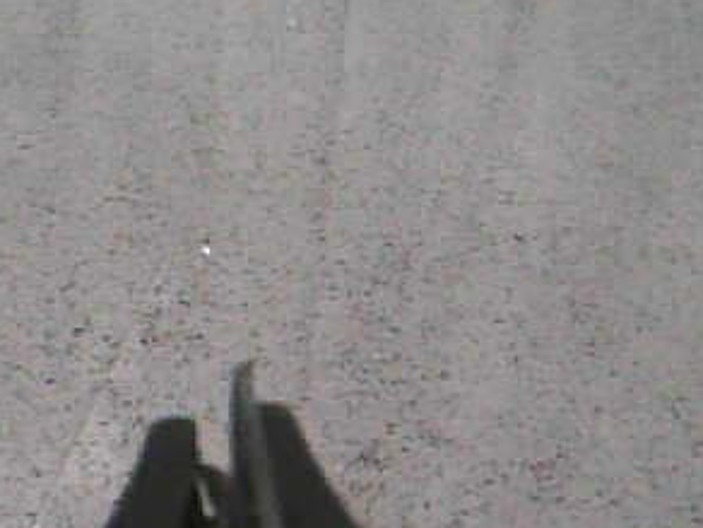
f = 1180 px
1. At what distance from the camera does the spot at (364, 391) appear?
38.2 centimetres.
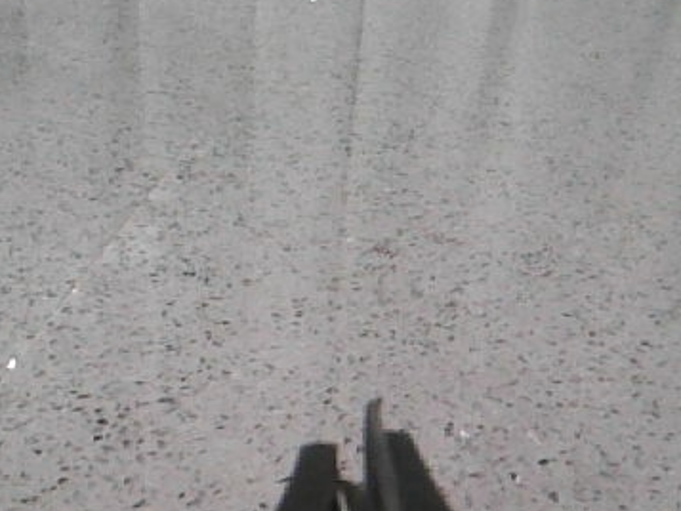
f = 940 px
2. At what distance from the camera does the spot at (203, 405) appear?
23.6 centimetres.
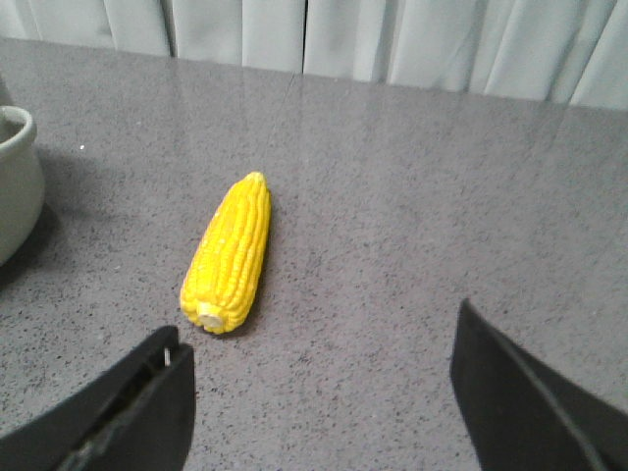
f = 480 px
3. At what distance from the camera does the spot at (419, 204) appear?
49.6 centimetres.
